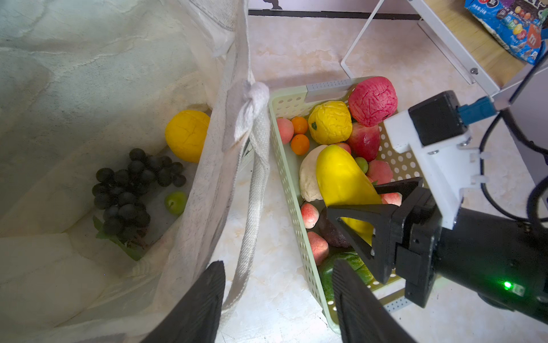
Of the two objects the pale-green basket at x=282, y=103 and the long yellow fruit at x=341, y=178, the closer one to the fingertips is the long yellow fruit.
For the small green fruit at x=175, y=203 to get to the pale-green basket at x=282, y=103, it must be dragged across the image to the right.
The photo shows the round yellow fruit at x=187, y=135, relative to the long yellow fruit at x=341, y=178, on the left.
